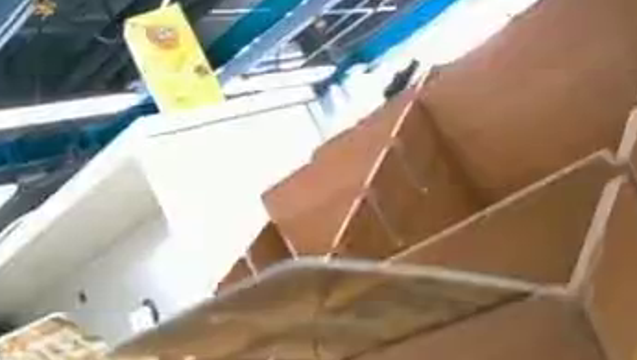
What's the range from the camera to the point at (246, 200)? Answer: Roughly 23.4 inches
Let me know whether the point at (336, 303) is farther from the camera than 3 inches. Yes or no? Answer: Yes
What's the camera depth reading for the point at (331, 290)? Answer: Roughly 4.7 inches
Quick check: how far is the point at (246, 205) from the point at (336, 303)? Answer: Roughly 18.5 inches
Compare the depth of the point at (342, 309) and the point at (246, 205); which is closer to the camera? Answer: The point at (342, 309)
